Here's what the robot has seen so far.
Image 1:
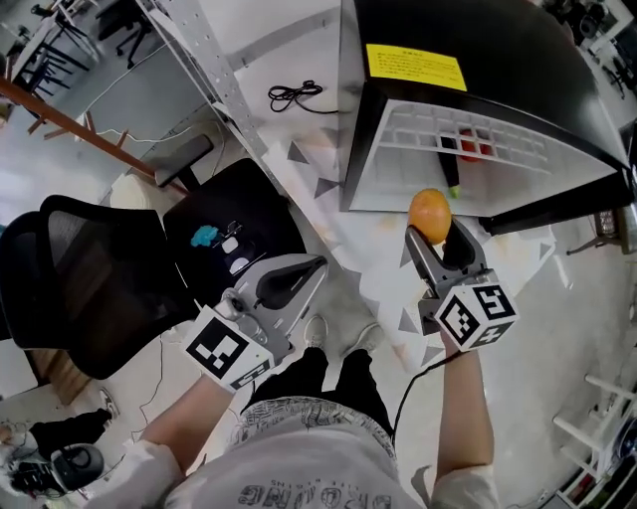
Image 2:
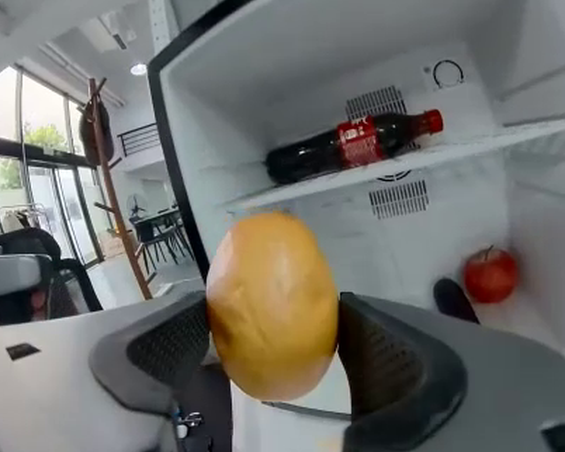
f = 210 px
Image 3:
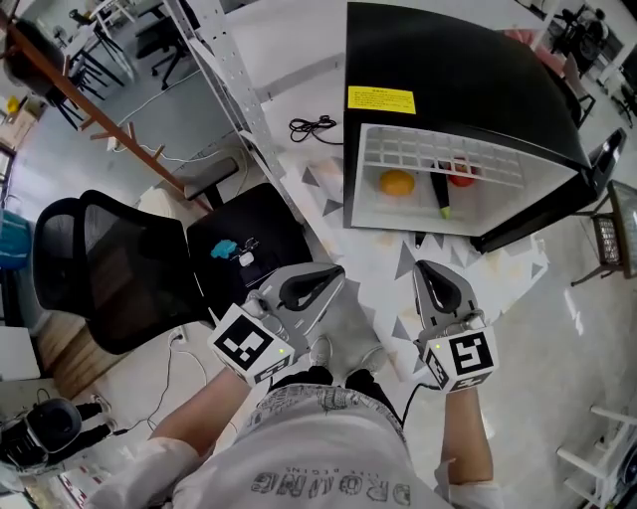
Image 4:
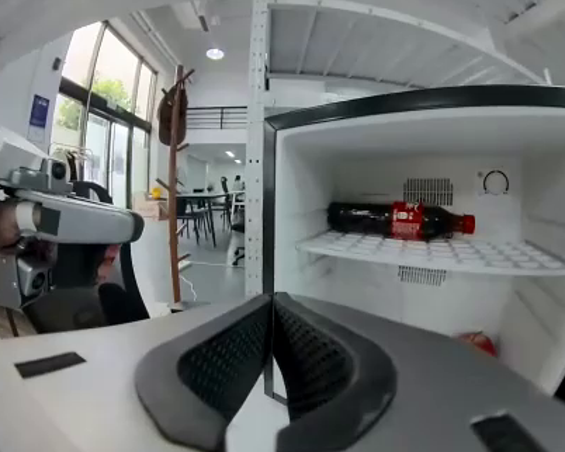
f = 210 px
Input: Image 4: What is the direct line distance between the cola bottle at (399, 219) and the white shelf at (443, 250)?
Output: 0.078 metres.
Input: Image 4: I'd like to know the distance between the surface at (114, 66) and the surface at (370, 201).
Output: 5.617 metres.
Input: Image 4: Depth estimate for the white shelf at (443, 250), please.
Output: 0.255 metres.
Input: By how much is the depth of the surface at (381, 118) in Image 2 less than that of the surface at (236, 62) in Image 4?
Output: 4.449 metres.
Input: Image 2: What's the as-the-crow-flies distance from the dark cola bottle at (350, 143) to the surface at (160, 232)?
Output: 3.427 metres.
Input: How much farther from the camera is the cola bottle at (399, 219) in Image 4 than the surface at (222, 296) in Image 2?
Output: 0.224 metres.
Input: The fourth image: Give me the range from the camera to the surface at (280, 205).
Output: 0.272 metres.
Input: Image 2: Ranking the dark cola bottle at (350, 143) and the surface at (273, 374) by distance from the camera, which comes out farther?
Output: The dark cola bottle at (350, 143).
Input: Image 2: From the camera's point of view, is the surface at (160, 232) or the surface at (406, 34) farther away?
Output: The surface at (160, 232).
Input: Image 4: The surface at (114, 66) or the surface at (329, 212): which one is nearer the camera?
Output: The surface at (329, 212).
